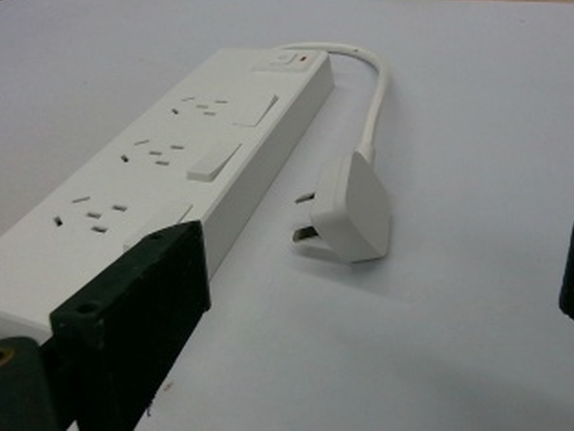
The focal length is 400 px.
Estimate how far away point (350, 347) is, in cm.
14.2
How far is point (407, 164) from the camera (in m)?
0.209
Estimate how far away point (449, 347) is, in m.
0.138
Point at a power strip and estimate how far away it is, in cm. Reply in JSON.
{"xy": [188, 168], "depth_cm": 18.7}
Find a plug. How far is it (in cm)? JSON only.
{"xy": [348, 212], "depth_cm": 14.5}
